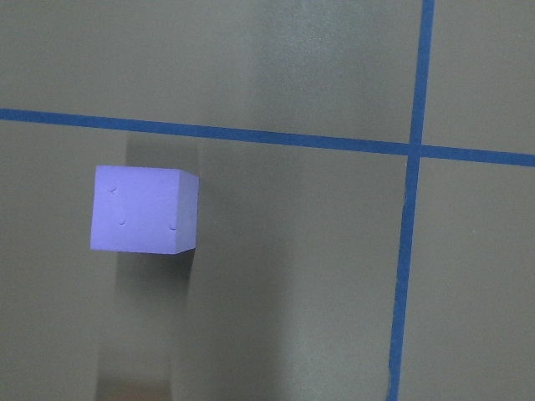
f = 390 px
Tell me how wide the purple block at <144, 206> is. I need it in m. 0.079
